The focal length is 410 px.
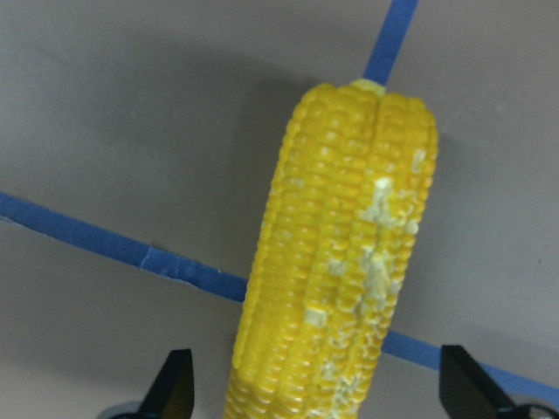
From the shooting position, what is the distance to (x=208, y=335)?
179 mm

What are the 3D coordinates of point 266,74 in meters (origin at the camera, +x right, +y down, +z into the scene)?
(-0.008, -0.055, 0.167)

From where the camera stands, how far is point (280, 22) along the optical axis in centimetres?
16.4

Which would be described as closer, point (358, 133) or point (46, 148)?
point (358, 133)

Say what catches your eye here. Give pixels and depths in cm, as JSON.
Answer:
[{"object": "corn", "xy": [340, 261], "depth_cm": 12.5}]

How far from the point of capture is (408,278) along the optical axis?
0.19 m

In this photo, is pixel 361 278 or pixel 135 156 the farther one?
pixel 135 156

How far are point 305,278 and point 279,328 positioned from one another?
0.02m

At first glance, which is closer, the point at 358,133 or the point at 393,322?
the point at 358,133

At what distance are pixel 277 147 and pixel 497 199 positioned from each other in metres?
0.10

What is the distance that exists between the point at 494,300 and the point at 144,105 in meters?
0.18

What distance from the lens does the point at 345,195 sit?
12.2cm

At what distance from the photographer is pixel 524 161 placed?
0.602 ft

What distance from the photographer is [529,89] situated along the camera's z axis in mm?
178

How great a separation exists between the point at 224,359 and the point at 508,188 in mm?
149

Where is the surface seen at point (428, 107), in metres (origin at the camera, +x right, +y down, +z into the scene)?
(0.061, -0.043, 0.175)

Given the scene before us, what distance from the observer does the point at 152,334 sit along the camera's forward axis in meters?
0.18

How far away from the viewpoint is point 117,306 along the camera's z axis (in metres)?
0.17
